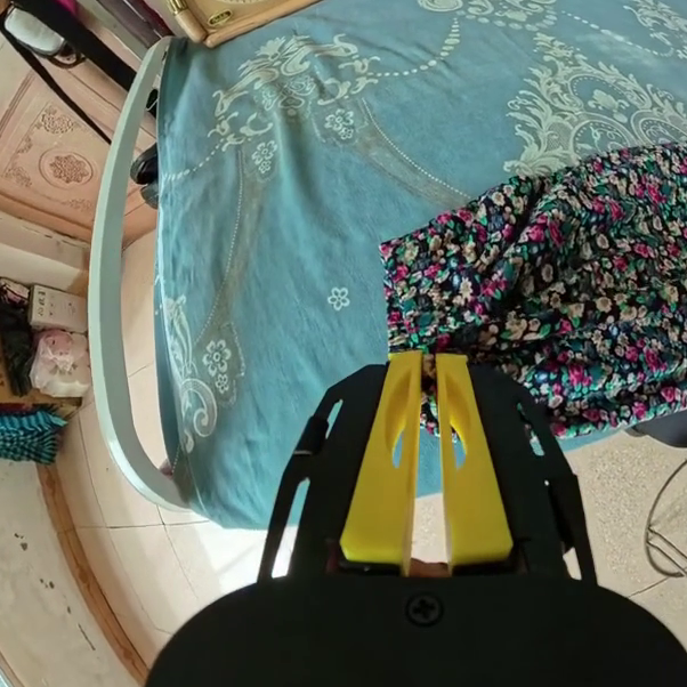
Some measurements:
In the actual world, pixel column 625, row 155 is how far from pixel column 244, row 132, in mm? Around 530 millimeters, point to point.
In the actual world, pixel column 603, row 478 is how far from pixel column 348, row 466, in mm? Around 1038 millimeters, point to point.
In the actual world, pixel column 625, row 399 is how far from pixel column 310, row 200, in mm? Around 408 millimeters, point to point.
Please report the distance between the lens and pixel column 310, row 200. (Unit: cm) 38.0 centimeters from the camera.
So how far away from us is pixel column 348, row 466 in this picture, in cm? The camera is 7.9 centimeters from pixel column 348, row 466.
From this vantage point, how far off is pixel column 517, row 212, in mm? Pixel column 517, row 212 sits about 269 millimeters away.
